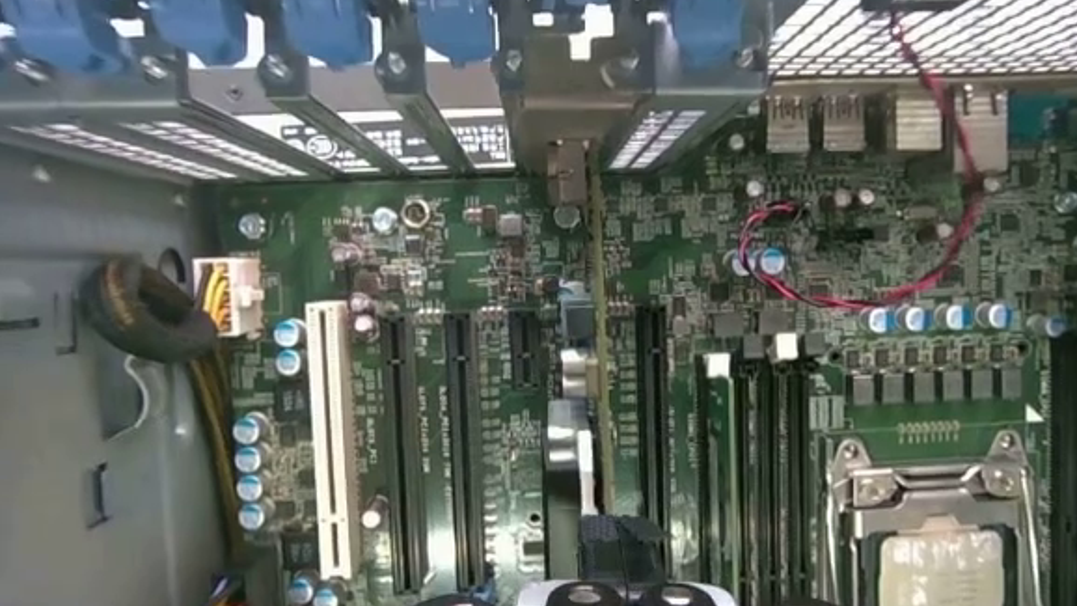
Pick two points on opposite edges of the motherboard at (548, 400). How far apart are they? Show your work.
Actual size ≈ 27.6 cm
Edge pixels: (238, 410), (1057, 385)
Size in pixels = √((1057 − 238)² + (410 − 385)²) = 819 px
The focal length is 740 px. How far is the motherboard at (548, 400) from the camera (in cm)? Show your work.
Distance from the camera = focal length × actual size / size in pixels = 740 × 27.6 / 819 = 24.9 cm
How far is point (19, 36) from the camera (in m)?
0.113
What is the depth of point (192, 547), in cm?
22.2
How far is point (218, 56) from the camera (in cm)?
12.0
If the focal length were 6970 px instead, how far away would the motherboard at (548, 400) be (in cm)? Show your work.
Distance from the camera = focal length × actual size / size in pixels = 6970 × 27.6 / 819 = 234.9 cm
